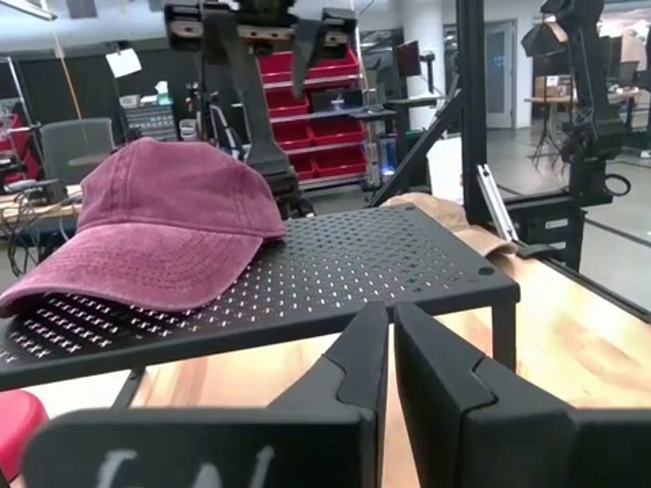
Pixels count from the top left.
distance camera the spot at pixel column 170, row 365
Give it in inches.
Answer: 19.1 inches
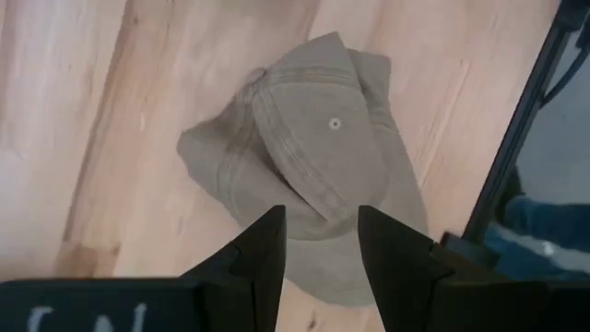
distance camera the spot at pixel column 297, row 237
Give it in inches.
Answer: 8.4 inches
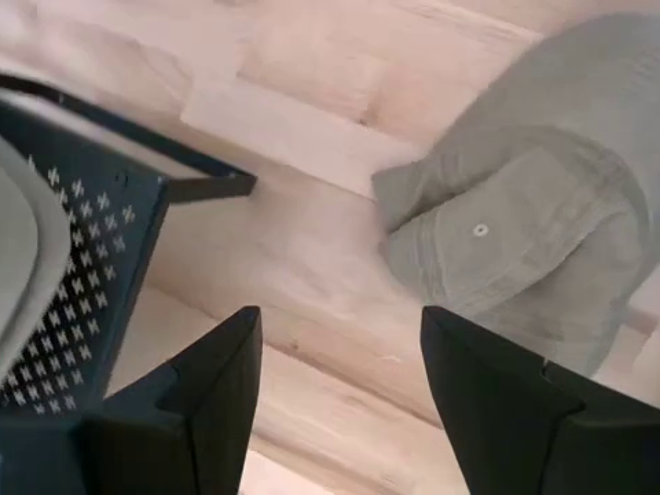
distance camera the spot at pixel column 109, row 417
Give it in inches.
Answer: 1.5 inches
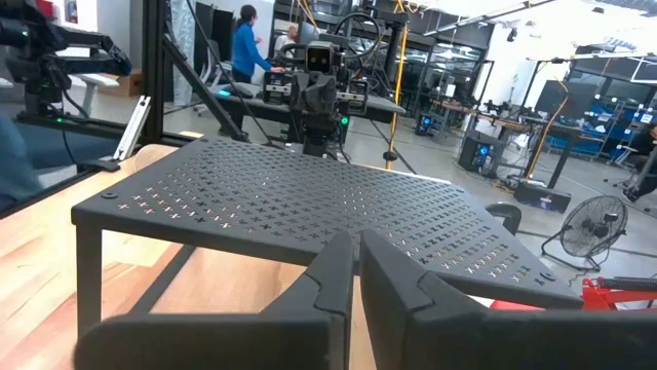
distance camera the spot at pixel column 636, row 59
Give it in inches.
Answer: 166.4 inches
